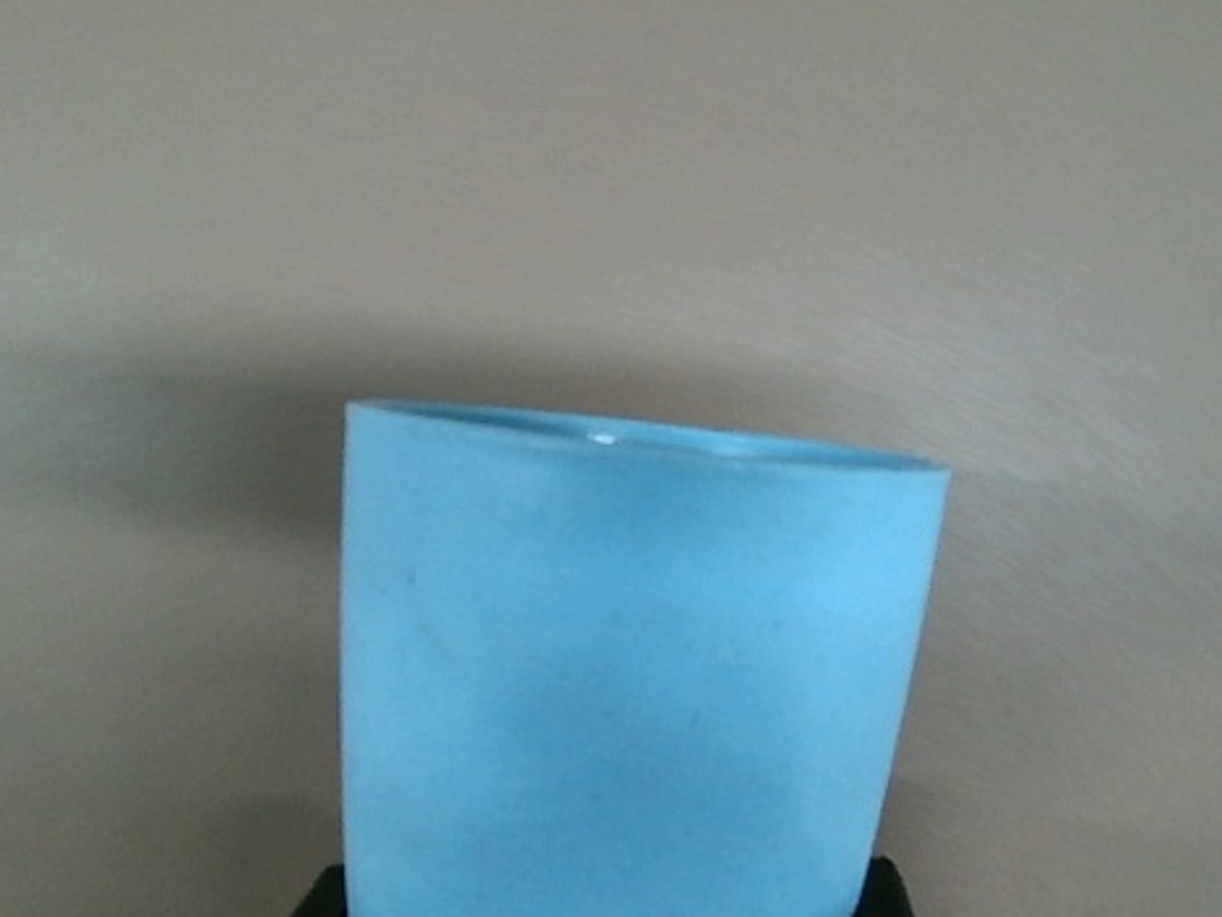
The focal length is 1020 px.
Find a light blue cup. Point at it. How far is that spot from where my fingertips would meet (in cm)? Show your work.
Where the fingertips would meet: at (609, 897), depth ≈ 16.4 cm
Light blue cup: at (632, 639), depth ≈ 9.5 cm
Forward = object depth - fingertip depth = 9.5 - 16.4 = -6.9 cm
Right of the fingertips ≈ 0.7 cm
Down from the fingertips ≈ -4.9 cm
Distance = √(forward² + right² + down²) = √((-6.9)² + 0.7² + (-4.9)²) = 8.5 cm
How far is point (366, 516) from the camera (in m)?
0.106
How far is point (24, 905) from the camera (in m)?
0.188
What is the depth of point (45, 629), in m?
0.185
